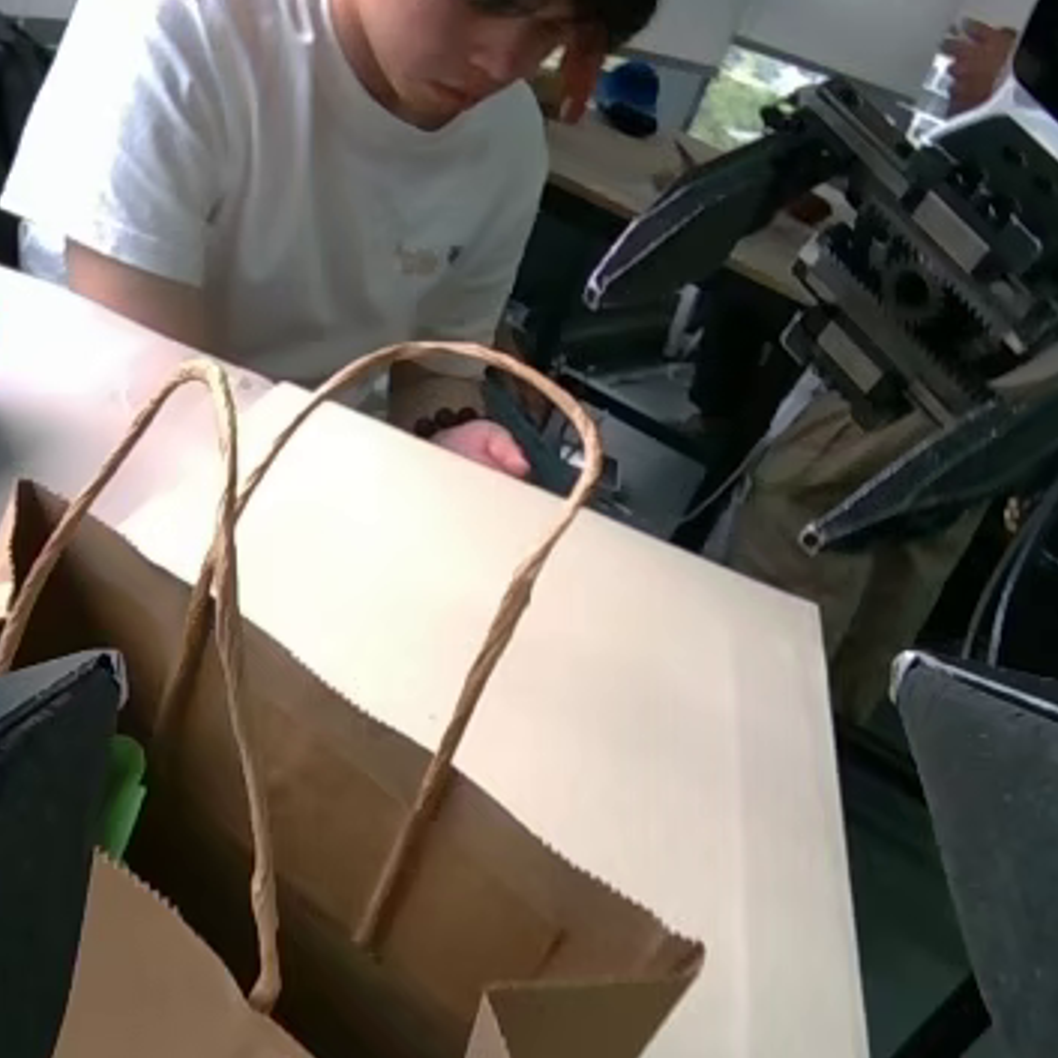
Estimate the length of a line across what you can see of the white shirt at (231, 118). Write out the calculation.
True span ≈ 40.0 cm
Endpoints: (64, 49), (526, 241)
Span in the image = sqrt((526 - 64)^2 + (241 - 49)^2) = 500 px
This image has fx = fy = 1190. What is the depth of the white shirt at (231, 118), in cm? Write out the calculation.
Distance from the camera = focal length * true span / span in the image = 1190 * 40.0 / 500 = 95.2 cm
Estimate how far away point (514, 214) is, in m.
1.003
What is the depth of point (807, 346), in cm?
30.0
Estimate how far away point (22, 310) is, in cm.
76.6
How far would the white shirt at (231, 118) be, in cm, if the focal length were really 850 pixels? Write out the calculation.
Distance from the camera = focal length * true span / span in the image = 850 * 40.0 / 500 = 68.0 cm
